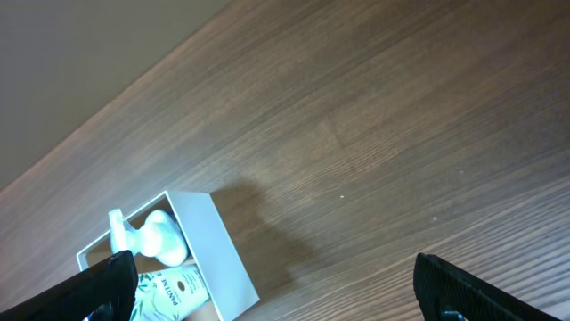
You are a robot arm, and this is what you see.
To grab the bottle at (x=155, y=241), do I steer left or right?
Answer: Left, I think.
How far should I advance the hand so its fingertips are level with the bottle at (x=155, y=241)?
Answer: 20.5cm more.
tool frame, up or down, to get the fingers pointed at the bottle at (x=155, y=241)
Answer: You'd move down.
